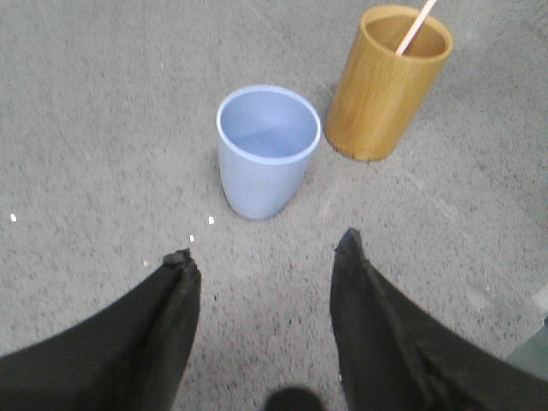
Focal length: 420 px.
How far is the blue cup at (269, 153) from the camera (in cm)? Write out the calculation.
Real span: about 10.8 cm
Opposite edges: (266, 86), (273, 213)
Span in pixels = sqrt((273 - 266)^2 + (213 - 86)^2) = 127 px
Depth = focal length * real span / span in pixels = 420 * 10.8 / 127 = 35.7 cm
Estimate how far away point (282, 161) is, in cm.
29.0
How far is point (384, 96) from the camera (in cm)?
36.7
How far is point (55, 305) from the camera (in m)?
0.318
